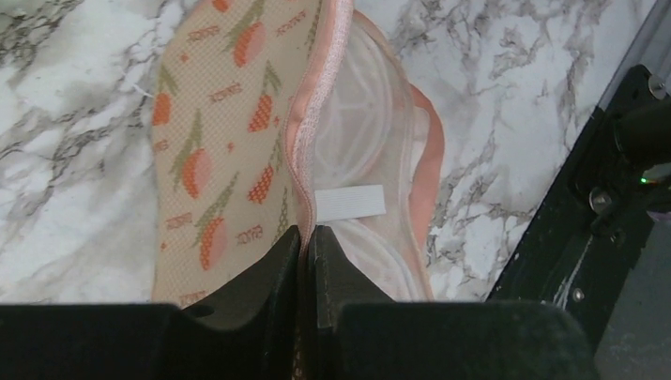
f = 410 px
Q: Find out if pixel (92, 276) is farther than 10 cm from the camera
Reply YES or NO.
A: YES
